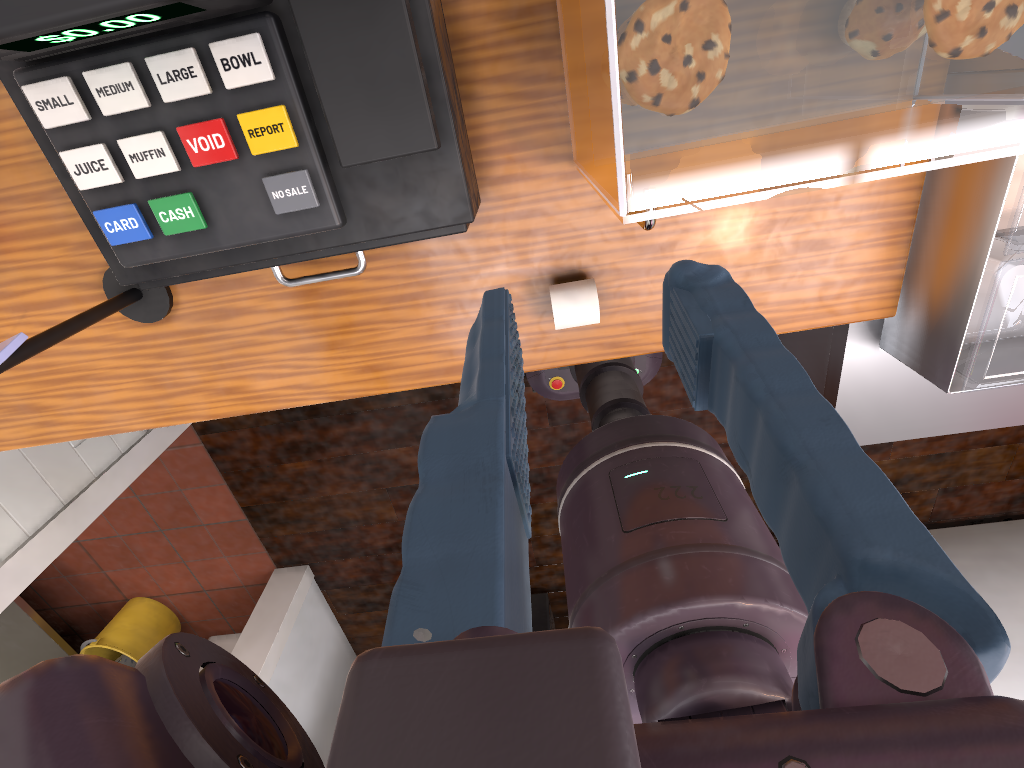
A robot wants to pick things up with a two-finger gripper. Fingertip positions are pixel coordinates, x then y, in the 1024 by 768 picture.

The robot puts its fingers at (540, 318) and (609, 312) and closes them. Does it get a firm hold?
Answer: Yes

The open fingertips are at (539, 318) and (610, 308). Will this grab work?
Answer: Yes

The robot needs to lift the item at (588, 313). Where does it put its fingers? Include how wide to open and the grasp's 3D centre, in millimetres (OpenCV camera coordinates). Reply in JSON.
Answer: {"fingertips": [[542, 304], [603, 296]], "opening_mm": 74, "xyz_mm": [75, -102, 610]}

